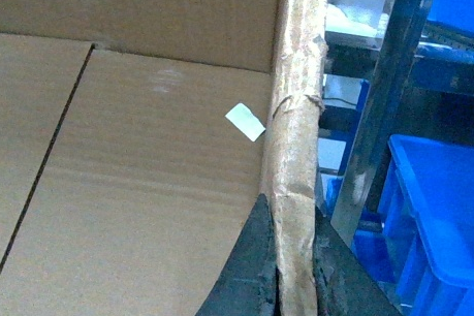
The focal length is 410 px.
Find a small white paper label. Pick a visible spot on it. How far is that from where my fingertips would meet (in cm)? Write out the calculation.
Where the fingertips would meet: pixel (282, 203), depth: about 10.1 cm
Small white paper label: pixel (240, 116), depth: about 30.6 cm
Ahead = object depth - fingertip depth = 30.6 - 10.1 = 20.5 cm
Right of the fingertips: about -1.4 cm
Down from the fingertips: about -1.8 cm
Straight-line distance = sqrt(ahead^2 + right^2 + down^2) = sqrt(20.5^2 + (-1.4)^2 + (-1.8)^2) = 20.6 cm
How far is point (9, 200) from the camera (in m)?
0.27
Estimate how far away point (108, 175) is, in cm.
28.2
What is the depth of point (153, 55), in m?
0.33
